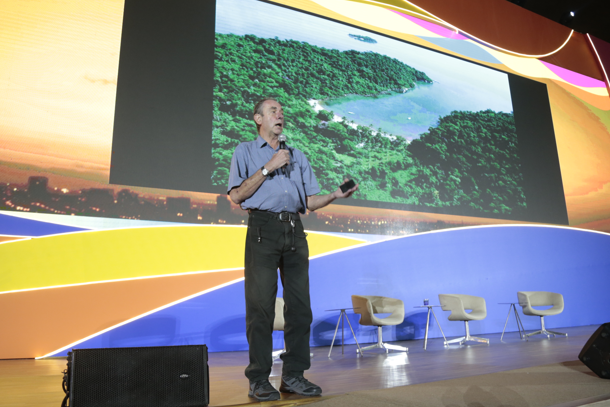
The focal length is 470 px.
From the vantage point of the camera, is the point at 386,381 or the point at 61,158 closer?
the point at 386,381

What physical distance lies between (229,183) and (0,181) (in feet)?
9.19

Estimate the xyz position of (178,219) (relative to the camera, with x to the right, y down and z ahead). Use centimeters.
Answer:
(-126, 15, 464)

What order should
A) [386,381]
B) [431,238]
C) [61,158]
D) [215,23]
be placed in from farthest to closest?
[431,238] > [215,23] > [61,158] > [386,381]

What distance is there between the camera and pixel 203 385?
1.87 meters

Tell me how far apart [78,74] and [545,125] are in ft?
22.7

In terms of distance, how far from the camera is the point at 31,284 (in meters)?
4.00

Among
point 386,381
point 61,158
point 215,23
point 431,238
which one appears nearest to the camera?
point 386,381

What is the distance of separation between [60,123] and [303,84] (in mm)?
2652

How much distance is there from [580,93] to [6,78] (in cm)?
862

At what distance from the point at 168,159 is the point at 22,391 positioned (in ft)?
8.57

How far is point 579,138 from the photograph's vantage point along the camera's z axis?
8.01m

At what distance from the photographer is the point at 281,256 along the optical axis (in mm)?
2272

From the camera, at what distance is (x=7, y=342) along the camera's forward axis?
3.87m

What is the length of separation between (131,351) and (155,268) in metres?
2.80

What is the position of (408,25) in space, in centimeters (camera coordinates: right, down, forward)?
(144, -248, 651)

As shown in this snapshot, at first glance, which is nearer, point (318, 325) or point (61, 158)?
point (61, 158)

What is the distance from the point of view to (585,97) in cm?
830

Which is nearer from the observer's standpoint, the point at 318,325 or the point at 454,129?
the point at 318,325

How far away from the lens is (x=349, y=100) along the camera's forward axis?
5.77 meters

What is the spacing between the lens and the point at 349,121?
572 cm

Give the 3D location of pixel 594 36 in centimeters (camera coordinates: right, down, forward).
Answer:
(537, -310, 868)

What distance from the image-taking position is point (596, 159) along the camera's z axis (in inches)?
321
